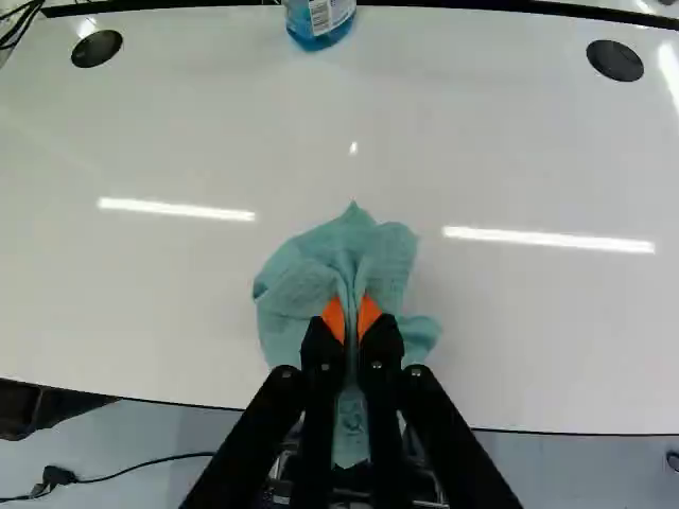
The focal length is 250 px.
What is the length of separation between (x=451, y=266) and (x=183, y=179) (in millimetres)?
329

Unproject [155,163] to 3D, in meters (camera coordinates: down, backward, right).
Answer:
(-0.125, -0.311, -0.240)

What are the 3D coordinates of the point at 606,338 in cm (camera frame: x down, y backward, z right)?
(7.4, -24.4, 25.6)

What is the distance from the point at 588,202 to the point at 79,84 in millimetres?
702

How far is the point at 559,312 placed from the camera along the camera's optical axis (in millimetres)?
253

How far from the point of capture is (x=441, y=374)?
24.0 cm

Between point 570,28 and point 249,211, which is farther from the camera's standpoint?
point 570,28

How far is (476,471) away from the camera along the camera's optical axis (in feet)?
0.270

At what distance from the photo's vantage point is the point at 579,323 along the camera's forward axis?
9.80 inches

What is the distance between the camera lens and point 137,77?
35.3 centimetres

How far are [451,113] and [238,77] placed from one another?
0.971 ft

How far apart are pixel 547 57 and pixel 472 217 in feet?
0.965

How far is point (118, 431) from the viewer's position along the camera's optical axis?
35.65 inches

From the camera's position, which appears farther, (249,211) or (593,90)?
(593,90)

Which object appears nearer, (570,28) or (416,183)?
(416,183)

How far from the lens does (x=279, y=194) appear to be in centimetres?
29.7

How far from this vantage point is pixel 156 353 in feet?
0.813
